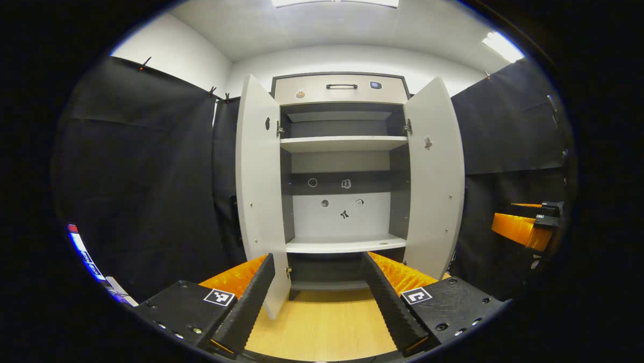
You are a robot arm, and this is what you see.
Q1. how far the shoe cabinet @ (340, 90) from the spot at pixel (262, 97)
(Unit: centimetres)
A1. Straight line: 28cm.

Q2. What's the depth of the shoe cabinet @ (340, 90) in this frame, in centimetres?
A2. Depth: 53cm.

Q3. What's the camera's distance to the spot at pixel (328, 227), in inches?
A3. The spot at pixel (328, 227) sits about 33in away.

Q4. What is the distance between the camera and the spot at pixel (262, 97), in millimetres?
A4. 411mm from the camera.

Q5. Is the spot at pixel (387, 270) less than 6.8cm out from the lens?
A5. no

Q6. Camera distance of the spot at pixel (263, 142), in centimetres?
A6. Approximately 45cm.

